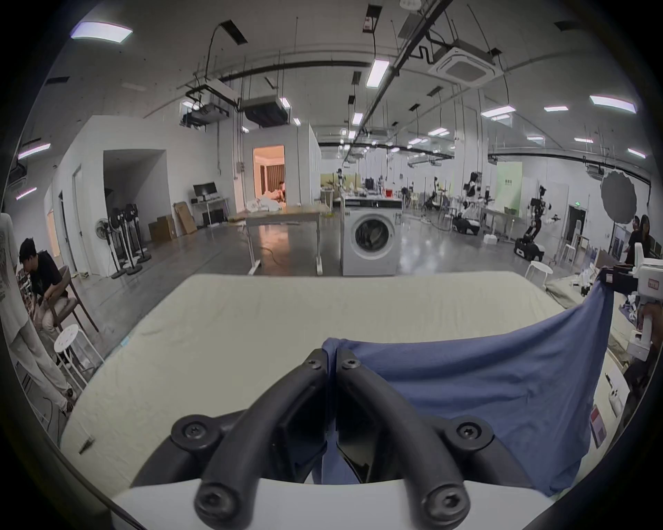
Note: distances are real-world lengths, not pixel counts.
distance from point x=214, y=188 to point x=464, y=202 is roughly 7.0 metres
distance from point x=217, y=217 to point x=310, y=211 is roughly 4.7 metres
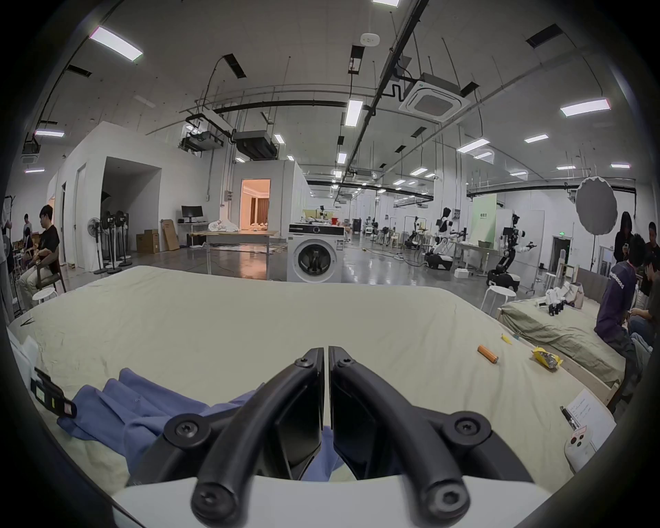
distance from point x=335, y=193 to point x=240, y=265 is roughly 5.5 metres
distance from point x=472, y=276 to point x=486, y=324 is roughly 4.3 metres
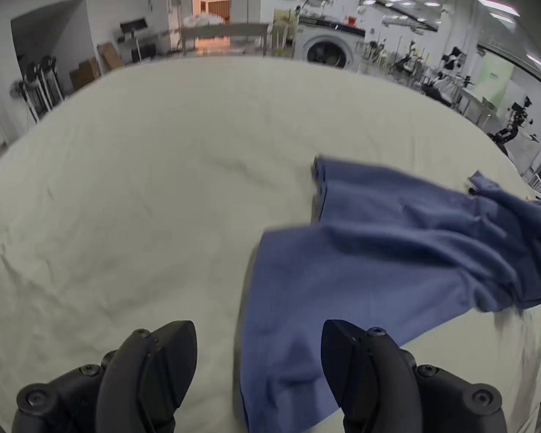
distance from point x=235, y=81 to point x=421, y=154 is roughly 0.4 metres
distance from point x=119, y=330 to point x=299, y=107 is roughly 0.4 metres
